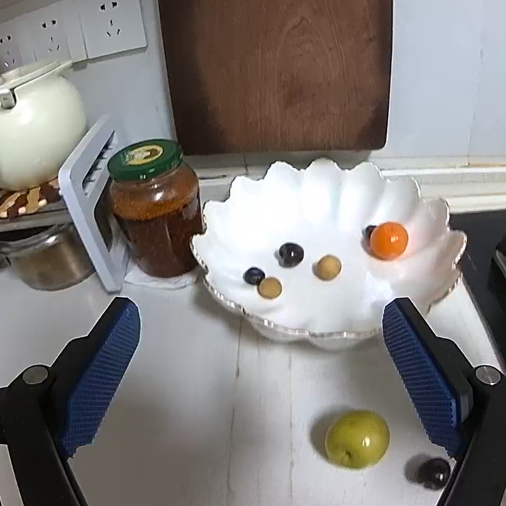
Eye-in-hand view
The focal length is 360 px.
[request] If this photo were rotated a quarter turn clockwise, which part would the green-lidded jar at [155, 191] end up in, top or bottom?
[reply] top
[request] Which side edge of the image, right or left, would the green-lidded jar at [155, 191] reach if pushed sideways along the longest route out?
[reply] right
[request] Which would you need a smaller bag to carry, the green-lidded jar at [155, 191] or the orange at [387, 239]?
[reply] the orange
[request] Seen from the reverse side of a transparent slide of this photo, which side of the dark round fruit at [289, 252] is the orange at [387, 239] on: left or right?
[reply] left
